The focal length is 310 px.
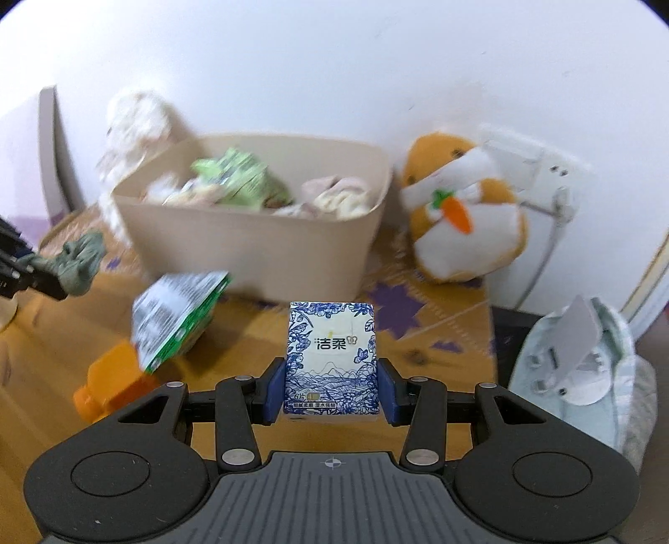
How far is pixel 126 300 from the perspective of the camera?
0.32 meters

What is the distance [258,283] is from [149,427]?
0.23 m

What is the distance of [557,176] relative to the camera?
0.982ft

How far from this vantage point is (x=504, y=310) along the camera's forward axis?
396 mm

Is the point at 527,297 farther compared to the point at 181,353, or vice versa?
the point at 527,297

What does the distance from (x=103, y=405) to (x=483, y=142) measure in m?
0.47

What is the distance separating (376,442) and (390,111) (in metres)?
0.34

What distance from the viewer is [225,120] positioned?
375 mm

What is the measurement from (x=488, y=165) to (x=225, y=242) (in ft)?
0.89

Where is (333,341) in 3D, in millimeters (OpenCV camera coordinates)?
(1, 20, 129)

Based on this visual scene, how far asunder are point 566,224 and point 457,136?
0.674 ft

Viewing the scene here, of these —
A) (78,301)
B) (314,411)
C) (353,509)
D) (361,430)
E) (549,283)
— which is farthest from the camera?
(549,283)

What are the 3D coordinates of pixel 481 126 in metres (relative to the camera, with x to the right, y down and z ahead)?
(0.176, -0.196, 0.299)

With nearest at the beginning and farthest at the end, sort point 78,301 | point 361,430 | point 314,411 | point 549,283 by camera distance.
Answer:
1. point 314,411
2. point 361,430
3. point 78,301
4. point 549,283

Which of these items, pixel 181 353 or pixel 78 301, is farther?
pixel 78 301

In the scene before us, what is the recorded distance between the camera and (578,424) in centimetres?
24.7

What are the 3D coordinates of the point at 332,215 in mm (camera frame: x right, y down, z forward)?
(2, -77, 302)

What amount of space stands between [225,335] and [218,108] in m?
0.31

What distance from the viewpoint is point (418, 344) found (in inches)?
11.36

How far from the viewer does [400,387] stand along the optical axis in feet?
0.32

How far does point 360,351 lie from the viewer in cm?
12.7

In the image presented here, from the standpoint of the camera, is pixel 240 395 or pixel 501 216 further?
pixel 501 216

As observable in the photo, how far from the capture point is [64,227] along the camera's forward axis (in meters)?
0.45
